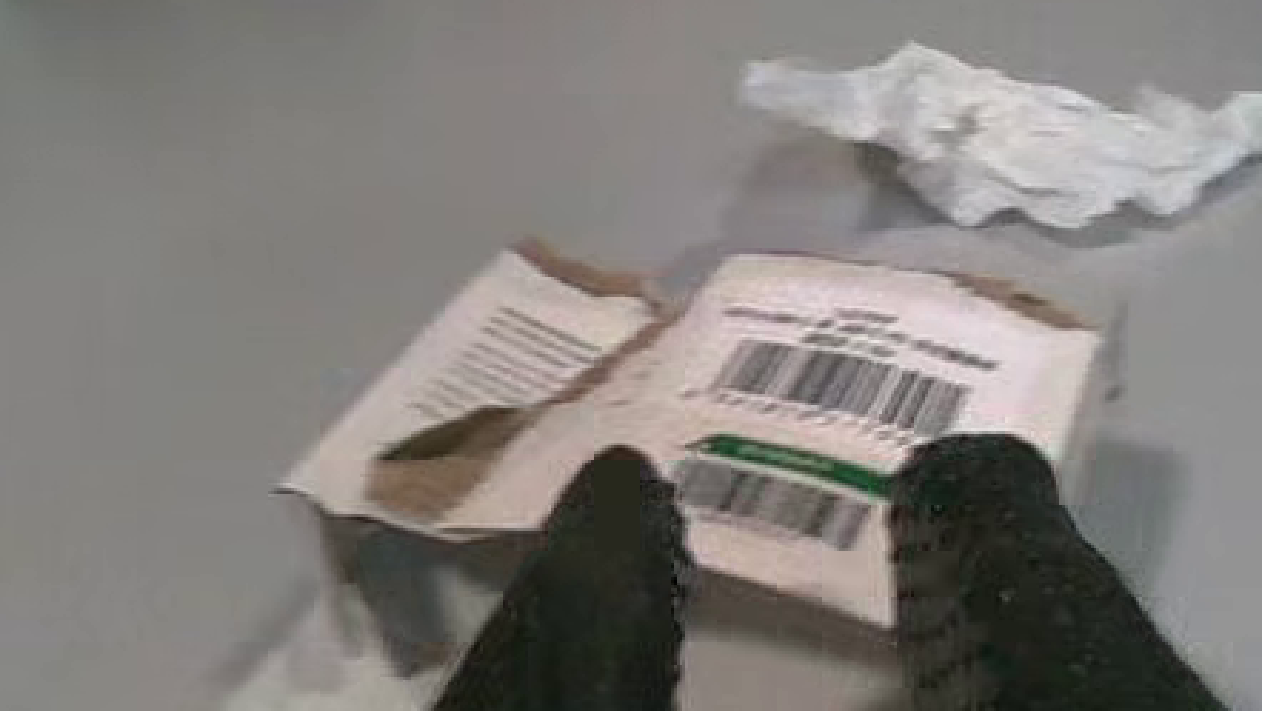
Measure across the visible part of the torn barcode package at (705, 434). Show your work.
Physical size ≈ 10.9 cm
Edge pixels: (326, 439), (1080, 431)
Size in pixels = √((1080 − 326)² + (439 − 431)²) = 754 px
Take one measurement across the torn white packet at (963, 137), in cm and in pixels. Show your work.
Physical size ≈ 9.6 cm
Edge pixels: (755, 107), (1224, 176)
Size in pixels = √((1224 − 755)² + (176 − 107)²) = 474 px
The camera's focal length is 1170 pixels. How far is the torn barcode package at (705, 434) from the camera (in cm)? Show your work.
Depth = focal length × physical size / size in pixels = 1170 × 10.9 / 754 = 16.9 cm
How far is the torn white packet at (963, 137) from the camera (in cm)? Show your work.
Depth = focal length × physical size / size in pixels = 1170 × 9.6 / 474 = 23.7 cm
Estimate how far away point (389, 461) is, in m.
0.172
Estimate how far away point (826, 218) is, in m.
0.260
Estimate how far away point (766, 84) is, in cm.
23.4
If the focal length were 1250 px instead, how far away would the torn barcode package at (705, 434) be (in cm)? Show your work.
Depth = focal length × physical size / size in pixels = 1250 × 10.9 / 754 = 18.1 cm
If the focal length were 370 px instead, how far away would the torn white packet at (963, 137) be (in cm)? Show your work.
Depth = focal length × physical size / size in pixels = 370 × 9.6 / 474 = 7.5 cm
